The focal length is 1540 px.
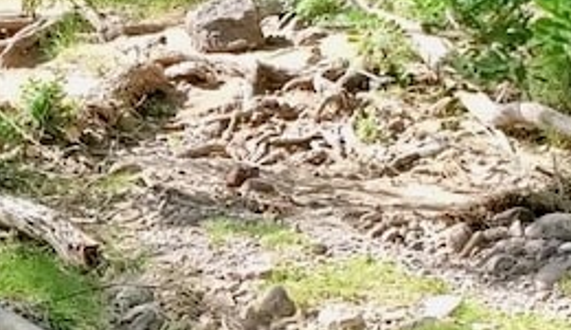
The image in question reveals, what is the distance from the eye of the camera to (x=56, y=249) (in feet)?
19.4

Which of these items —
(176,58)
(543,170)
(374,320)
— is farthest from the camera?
(176,58)

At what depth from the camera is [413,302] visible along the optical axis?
543cm

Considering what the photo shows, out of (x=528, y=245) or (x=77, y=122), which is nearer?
(x=528, y=245)

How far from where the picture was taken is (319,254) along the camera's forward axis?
19.6 feet

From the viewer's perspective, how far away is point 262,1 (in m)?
9.00

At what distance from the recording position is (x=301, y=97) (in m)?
7.75

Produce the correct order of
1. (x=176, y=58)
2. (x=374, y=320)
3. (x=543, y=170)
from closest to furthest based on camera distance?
(x=374, y=320), (x=543, y=170), (x=176, y=58)

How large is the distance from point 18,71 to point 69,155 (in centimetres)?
132

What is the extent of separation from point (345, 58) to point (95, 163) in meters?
1.63

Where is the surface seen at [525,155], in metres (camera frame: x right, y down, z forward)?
(1.04, -0.04, 6.68)

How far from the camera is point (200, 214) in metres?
6.43

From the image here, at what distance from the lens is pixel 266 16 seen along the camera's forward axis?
901 cm

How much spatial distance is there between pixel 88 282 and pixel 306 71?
256cm

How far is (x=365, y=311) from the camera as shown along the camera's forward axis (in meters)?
5.36

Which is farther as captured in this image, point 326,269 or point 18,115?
point 18,115

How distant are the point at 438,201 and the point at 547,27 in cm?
529

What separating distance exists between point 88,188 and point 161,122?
1069 mm

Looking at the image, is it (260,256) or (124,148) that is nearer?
(260,256)

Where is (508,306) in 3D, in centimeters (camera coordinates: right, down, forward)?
(78, 50, 540)

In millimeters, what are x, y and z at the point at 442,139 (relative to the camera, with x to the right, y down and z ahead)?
(716, -114, 7029)

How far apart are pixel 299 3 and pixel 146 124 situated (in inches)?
57.2

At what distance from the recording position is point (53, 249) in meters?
5.92
